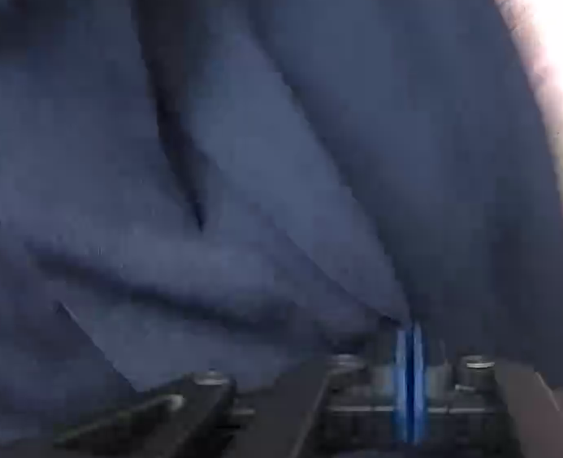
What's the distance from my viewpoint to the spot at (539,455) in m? The spot at (539,455) sits 0.068 m from the camera.
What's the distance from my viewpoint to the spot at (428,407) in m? The spot at (428,407) sits 0.100 m from the camera.
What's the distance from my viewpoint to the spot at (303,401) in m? The spot at (303,401) sits 0.091 m from the camera.
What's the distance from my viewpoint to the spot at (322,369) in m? The spot at (322,369) sits 0.104 m from the camera.
